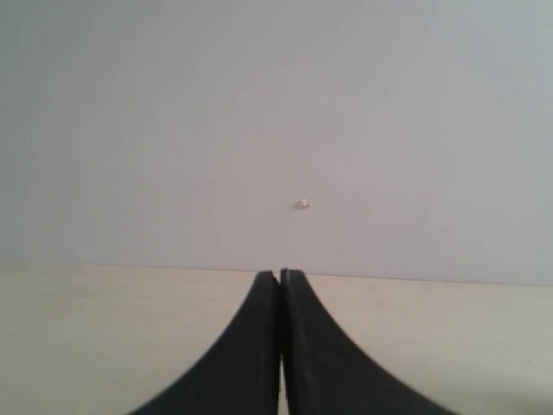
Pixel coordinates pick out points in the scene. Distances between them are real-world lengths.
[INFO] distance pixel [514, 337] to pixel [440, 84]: 379 mm
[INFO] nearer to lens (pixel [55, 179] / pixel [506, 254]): Pixel [55, 179]
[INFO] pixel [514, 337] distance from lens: 611 mm
